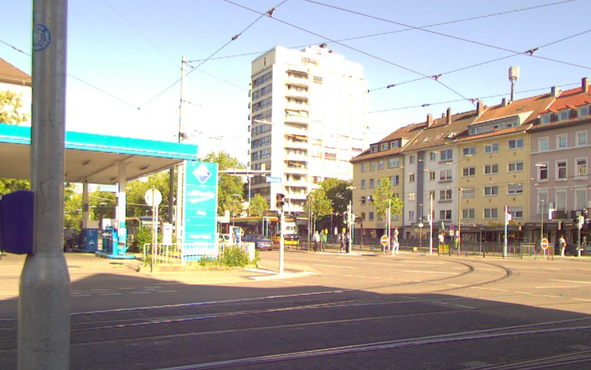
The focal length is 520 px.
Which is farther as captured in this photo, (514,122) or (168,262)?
(514,122)

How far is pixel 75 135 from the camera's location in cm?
2134

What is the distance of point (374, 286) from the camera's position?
41.9 feet

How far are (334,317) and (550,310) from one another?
4.21m

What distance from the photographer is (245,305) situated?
9.27 meters

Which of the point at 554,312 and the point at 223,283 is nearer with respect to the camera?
the point at 554,312

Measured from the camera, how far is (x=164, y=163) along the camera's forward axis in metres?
27.2

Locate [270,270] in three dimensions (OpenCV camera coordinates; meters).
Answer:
(-0.91, 2.97, 18.46)

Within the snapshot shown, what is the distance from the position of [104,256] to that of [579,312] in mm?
19315

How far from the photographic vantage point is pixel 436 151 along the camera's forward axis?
7735cm

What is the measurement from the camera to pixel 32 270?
52.4 ft

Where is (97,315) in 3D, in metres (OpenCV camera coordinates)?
(-3.06, 1.93, 7.73)

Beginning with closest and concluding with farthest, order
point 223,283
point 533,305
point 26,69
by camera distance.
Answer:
point 26,69 < point 533,305 < point 223,283

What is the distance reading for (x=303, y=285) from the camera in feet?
42.8

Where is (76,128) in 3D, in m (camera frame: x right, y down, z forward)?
(-9.11, -2.23, 21.33)

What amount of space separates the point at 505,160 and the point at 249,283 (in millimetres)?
61499

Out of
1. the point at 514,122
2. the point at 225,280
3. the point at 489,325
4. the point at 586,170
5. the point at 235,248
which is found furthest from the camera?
the point at 514,122

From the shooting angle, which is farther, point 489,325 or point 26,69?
point 489,325

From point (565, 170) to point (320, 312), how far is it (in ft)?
200

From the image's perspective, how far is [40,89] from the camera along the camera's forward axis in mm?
1571

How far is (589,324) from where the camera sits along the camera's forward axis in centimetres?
813

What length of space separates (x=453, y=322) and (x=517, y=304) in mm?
3085

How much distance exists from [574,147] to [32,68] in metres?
67.4
